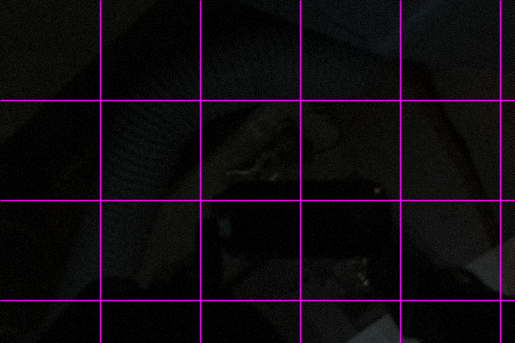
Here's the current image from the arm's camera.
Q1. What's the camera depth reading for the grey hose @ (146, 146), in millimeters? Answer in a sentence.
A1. Along the camera's viewing axis, the grey hose @ (146, 146) is 748 millimetres out.

